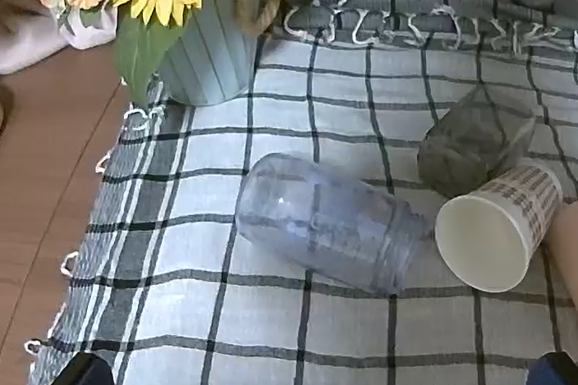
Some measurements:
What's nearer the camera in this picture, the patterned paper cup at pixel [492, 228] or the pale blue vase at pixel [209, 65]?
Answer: Looks like the patterned paper cup.
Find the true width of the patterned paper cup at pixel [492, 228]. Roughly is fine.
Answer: I'd say 6 centimeters.
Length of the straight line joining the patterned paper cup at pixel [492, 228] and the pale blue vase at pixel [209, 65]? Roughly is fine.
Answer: I get 29 centimeters.
